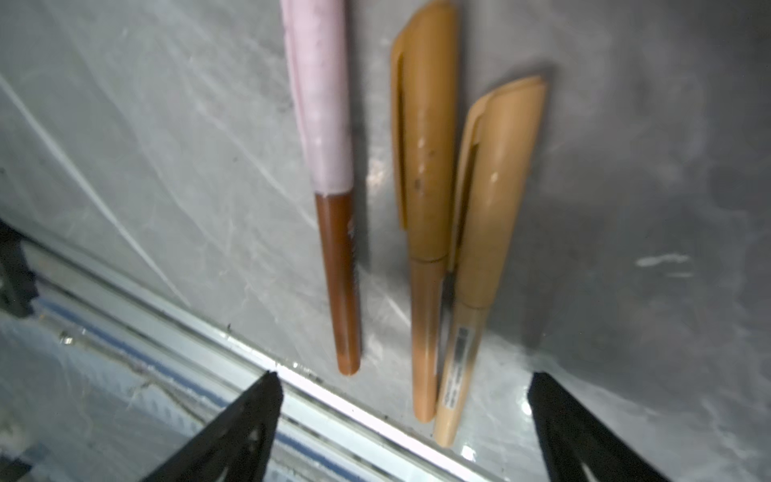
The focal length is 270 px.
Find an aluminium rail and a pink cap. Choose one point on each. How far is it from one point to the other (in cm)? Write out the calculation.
Aluminium rail: pixel (334, 401), depth ≈ 14.3 cm
Pink cap: pixel (330, 125), depth ≈ 7.4 cm
Offset across the image ≈ 11.3 cm
Depth offset = 14.3 - 7.4 = 6.9 cm
Total distance = √(offset across the image² + depth offset²) = √(11.3² + 6.9²) = 13.2 cm
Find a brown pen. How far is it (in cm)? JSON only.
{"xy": [339, 283], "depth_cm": 9.7}
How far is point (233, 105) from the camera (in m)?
0.09
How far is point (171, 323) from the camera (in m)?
0.15
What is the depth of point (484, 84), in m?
0.07
